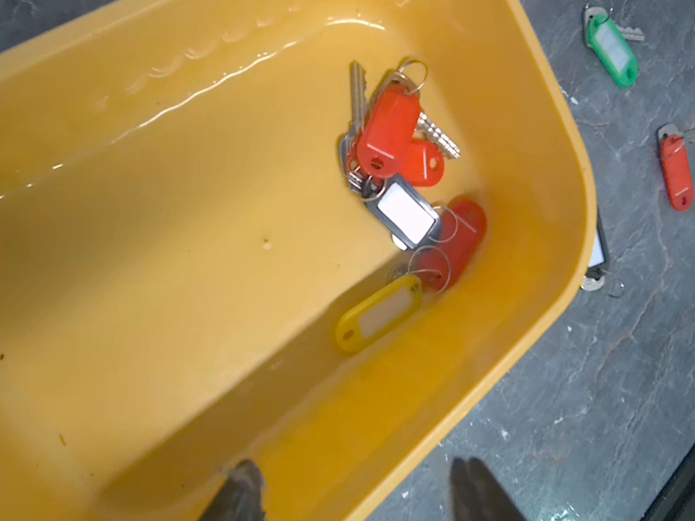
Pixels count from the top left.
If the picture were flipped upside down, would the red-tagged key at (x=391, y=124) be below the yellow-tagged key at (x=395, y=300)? yes
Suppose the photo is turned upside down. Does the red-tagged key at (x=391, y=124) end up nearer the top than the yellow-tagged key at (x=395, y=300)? no
